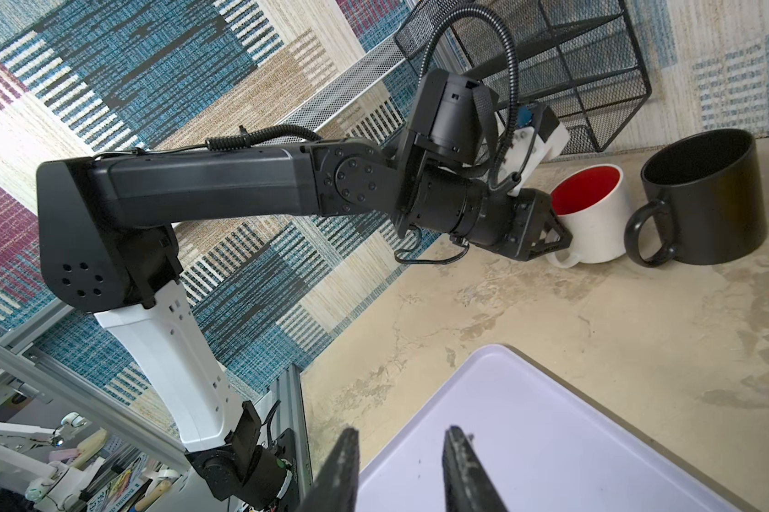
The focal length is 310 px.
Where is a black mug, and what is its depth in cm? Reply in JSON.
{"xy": [713, 155], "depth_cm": 31.0}
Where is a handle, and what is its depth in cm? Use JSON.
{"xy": [655, 207], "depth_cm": 30.3}
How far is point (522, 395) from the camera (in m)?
0.335
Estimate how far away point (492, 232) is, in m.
0.312
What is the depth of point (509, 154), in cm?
31.9
